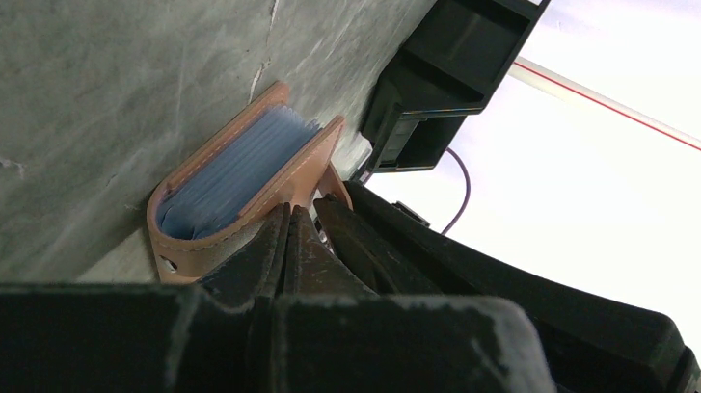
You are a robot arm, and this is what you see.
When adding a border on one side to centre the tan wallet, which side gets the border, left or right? left
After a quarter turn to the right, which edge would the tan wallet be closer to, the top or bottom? top
